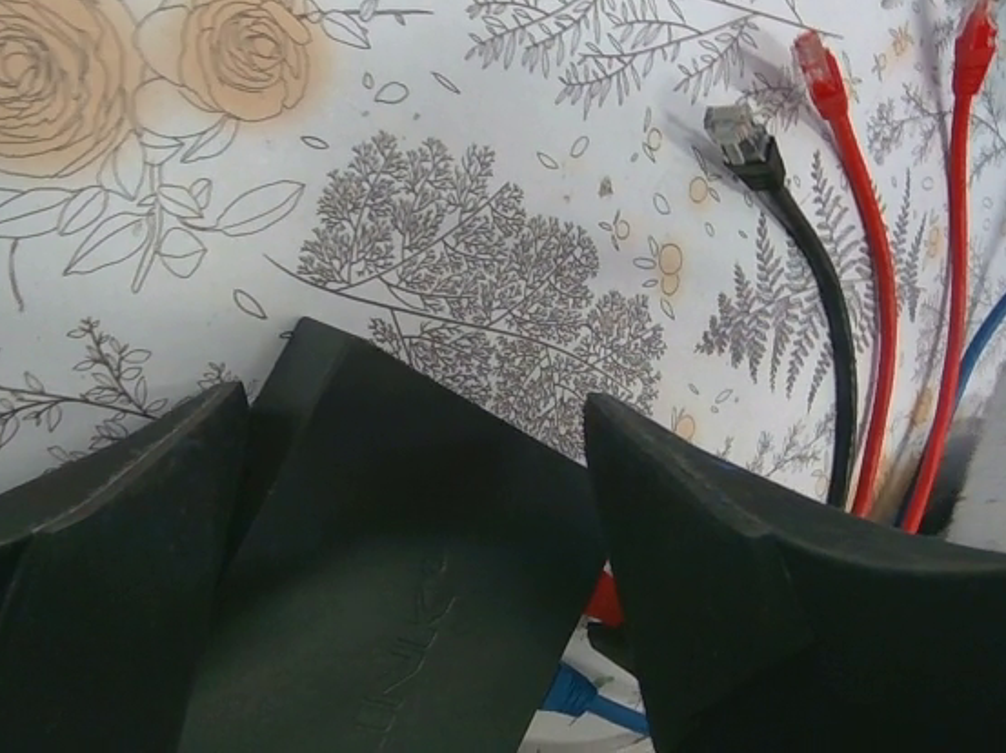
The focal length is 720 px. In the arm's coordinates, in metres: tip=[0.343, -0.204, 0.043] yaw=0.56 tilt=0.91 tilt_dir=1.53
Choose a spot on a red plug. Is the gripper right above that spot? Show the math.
Red plug: pixel (977, 30)
Spot straight below the gripper: (414, 409)
Offset right in the image: about 0.270 m
Offset up in the image: about 0.113 m
Image right, in the arm's axes = (cos(yaw), sin(yaw)) = (cos(0.56), sin(0.56)) = (0.847, 0.531)
Image up, in the arm's axes = (-sin(yaw), cos(yaw)) = (-0.531, 0.847)
Move = offset right * image right + offset up * image up = 0.270 * (0.847, 0.531) + 0.113 * (-0.531, 0.847) = (0.169, 0.239) m
Target = tip + move = (0.343, -0.204) + (0.169, 0.239) = (0.512, 0.035) m
Distance to move = sqrt(0.169^2 + 0.239^2) = 0.293 m
Lined up (within 0.02 m)? 0.293 >= 0.02, so no
